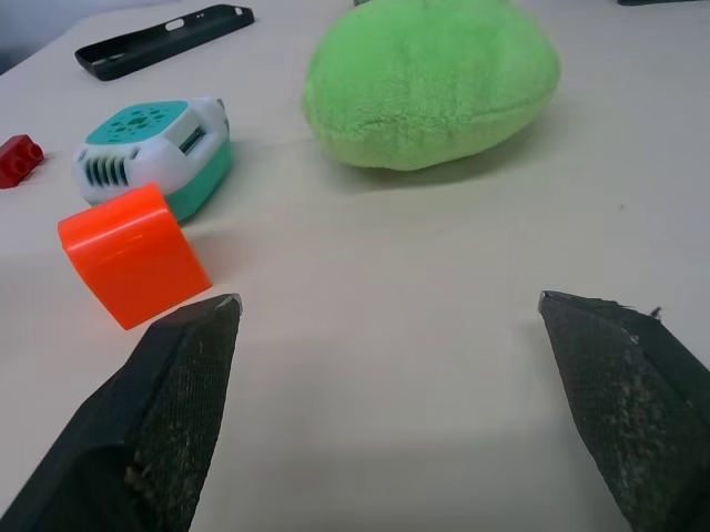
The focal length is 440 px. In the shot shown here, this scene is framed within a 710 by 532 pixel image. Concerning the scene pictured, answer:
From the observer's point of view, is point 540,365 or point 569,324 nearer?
point 569,324

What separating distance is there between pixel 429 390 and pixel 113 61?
0.402 metres

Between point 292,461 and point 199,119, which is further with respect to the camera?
point 199,119

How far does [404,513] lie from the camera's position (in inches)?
3.51

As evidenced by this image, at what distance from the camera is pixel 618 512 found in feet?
0.265

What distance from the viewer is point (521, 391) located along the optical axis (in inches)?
4.14

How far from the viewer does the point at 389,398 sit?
10.8 centimetres

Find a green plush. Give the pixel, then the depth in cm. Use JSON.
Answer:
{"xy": [433, 78], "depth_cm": 14.4}

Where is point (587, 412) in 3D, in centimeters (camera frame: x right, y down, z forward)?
(4.2, 2.6, 8.0)

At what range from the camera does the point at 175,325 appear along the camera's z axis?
75 mm

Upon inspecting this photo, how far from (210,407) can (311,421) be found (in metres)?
0.028

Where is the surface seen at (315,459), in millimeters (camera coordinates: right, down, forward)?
(-9, 41, 94)

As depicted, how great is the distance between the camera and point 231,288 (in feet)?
0.500

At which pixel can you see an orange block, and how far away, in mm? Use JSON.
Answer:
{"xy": [134, 255], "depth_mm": 137}

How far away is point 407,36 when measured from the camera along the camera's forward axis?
0.153 m

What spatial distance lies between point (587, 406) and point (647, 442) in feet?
0.049

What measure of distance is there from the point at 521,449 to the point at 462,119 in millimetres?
102

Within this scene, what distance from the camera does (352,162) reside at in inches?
6.51

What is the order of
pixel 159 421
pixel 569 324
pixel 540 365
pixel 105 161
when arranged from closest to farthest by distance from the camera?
pixel 159 421 → pixel 569 324 → pixel 540 365 → pixel 105 161
